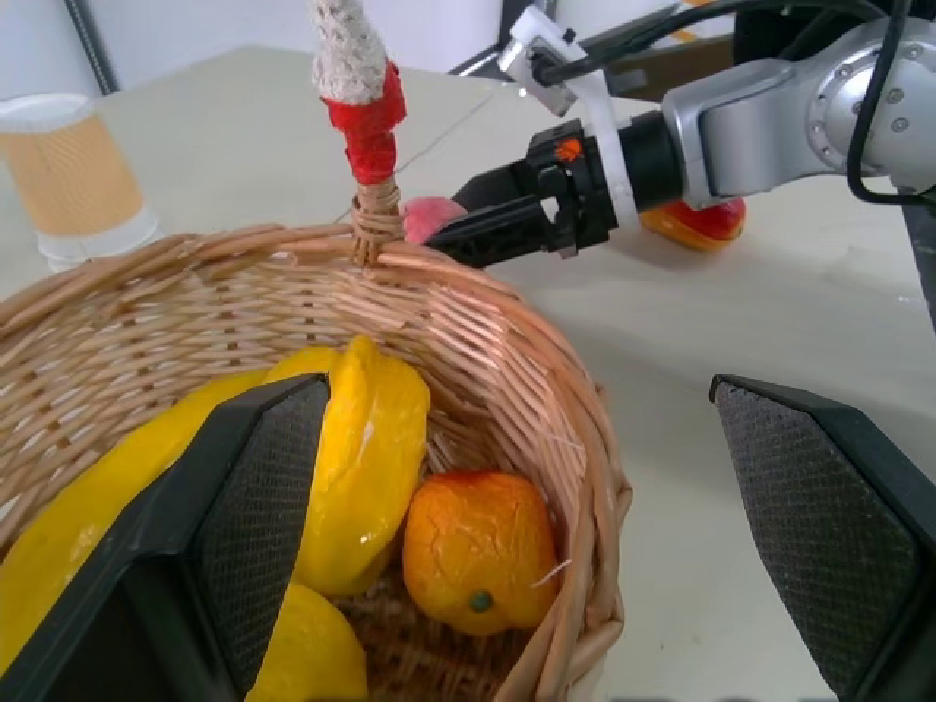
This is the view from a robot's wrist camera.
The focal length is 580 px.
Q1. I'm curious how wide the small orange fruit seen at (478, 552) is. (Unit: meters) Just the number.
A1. 0.047

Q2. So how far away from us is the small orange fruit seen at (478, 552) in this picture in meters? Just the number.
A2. 0.171

